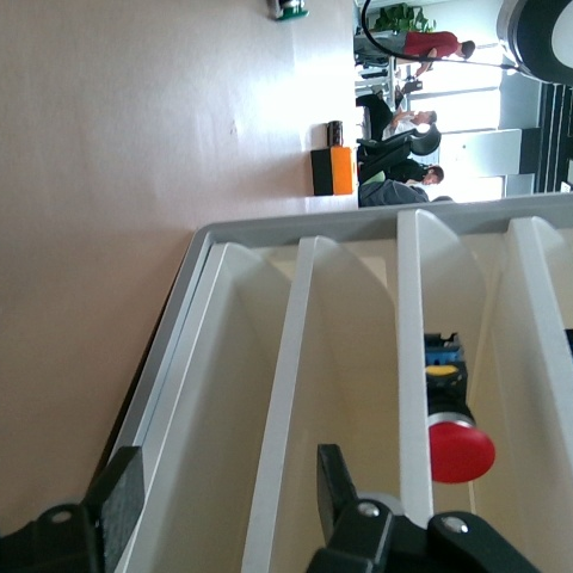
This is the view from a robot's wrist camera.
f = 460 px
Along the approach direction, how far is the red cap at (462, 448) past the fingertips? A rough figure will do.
0.05 meters.
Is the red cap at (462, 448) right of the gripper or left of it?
Right.
